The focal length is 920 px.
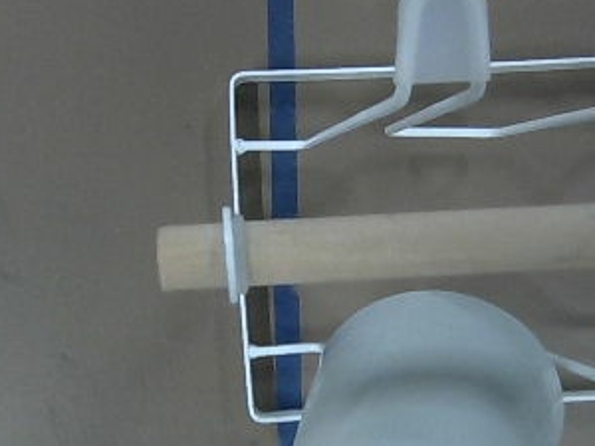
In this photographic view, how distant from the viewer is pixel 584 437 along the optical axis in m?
0.36

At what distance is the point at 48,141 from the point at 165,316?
0.08 meters

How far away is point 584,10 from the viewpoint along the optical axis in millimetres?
370

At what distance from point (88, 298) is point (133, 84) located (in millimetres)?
85

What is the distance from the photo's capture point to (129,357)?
0.36m

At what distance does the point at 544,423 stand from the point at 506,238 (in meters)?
0.10

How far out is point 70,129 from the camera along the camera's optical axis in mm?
363

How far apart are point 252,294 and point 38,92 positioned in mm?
113

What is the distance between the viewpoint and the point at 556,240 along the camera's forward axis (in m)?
0.19

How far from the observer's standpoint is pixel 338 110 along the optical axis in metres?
0.36

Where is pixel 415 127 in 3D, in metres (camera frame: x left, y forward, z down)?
(-0.046, 0.364, -0.037)

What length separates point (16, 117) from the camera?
0.36m

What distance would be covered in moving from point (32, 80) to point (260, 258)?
209mm

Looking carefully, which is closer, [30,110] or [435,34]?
[435,34]

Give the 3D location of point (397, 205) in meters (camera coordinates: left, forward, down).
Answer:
(-0.039, 0.365, -0.007)

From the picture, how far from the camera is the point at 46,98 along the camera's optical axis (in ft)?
1.19

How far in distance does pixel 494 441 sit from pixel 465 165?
0.16 meters

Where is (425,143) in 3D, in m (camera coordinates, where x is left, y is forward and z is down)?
(-0.050, 0.366, -0.031)

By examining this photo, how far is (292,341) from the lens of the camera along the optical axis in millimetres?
362

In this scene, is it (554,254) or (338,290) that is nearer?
(554,254)

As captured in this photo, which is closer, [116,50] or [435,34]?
[435,34]
